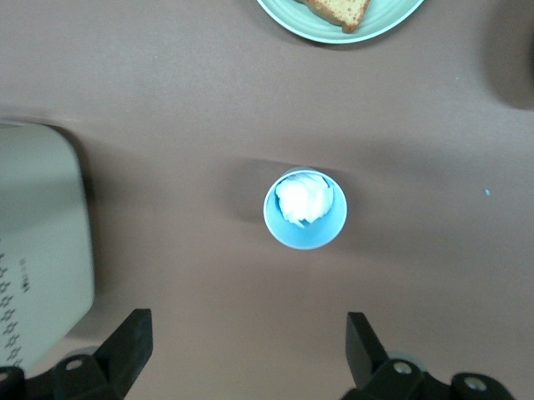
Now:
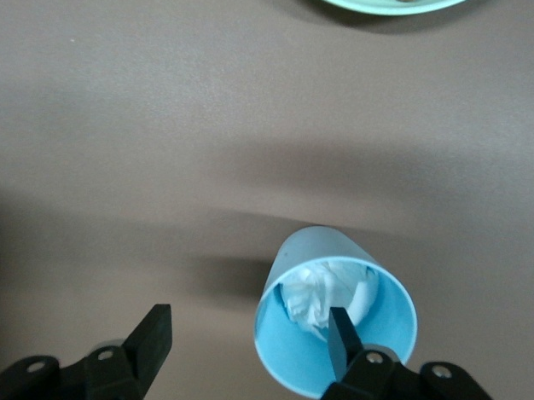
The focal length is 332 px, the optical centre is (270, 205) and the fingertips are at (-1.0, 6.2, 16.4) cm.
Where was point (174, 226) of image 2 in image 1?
[214, 168]
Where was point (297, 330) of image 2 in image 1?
[288, 223]
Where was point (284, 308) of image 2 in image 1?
[281, 212]
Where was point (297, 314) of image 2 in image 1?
[287, 214]
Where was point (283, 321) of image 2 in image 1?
[281, 218]
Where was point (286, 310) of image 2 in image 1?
[281, 213]
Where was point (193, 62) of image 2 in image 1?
[226, 69]
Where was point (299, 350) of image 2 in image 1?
[290, 231]
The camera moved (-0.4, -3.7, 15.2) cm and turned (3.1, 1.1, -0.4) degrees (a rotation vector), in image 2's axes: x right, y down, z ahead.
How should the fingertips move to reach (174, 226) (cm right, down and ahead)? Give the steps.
Same point in image 1: (214, 168)
Lens distortion: small
Without the rotation = (214, 168) rotated by (-3.1, -1.1, 0.4) degrees = (208, 186)
Parallax in y = 186 - 226 = -40 px
Pixels from centre = 186 - 205 = -19 px
Depth = (focal length * move down - pixels from centre * move ahead) / parallax = (332 * (-3.7) - (-19) * 15.2) / (-40) = (-1228.4 - (-288.8)) / (-40) = -939.6 / (-40) = 23.5 cm
Right of the camera = (x - centre x) * depth / focal length = (174 - 270) * 23.5 / 332 = -6.8 cm
Down from the camera = (y - centre y) * depth / focal length = (226 - 205) * 23.5 / 332 = 1.5 cm
Offset = (right, down, depth) - fingertips = (-6.8, 1.5, 23.5) - (-1.0, 6.2, 16.4) = (-5.8, -4.7, 7.1) cm
If I closed now, would that point be between the fingertips? no
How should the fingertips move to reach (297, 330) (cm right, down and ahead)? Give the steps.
Same point in image 1: (288, 223)
Lens distortion: small
Without the rotation = (288, 223) rotated by (-3.1, -1.1, 0.4) degrees = (281, 241)
Parallax in y = 241 - 330 = -89 px
Pixels from centre = 241 - 205 = 36 px
Depth = (focal length * move down - pixels from centre * move ahead) / parallax = (332 * (-3.7) - 36 * 15.2) / (-89) = (-1228.4 - 547.2) / (-89) = -1775.6 / (-89) = 20.0 cm
Right of the camera = (x - centre x) * depth / focal length = (297 - 270) * 20.0 / 332 = 1.6 cm
Down from the camera = (y - centre y) * depth / focal length = (330 - 205) * 20.0 / 332 = 7.5 cm
Offset = (right, down, depth) - fingertips = (1.6, 7.5, 20.0) - (-1.0, 6.2, 16.4) = (2.6, 1.3, 3.6) cm
If I closed now, would that point be between the fingertips? no
